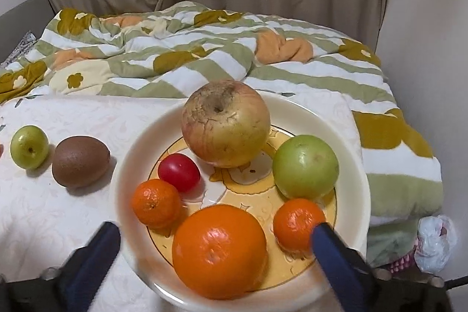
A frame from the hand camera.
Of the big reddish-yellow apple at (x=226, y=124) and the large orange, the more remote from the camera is the big reddish-yellow apple.
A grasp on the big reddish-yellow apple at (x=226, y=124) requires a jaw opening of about 2.8 inches.
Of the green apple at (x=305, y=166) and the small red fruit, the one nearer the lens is the green apple.
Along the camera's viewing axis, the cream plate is 6.4 inches out.
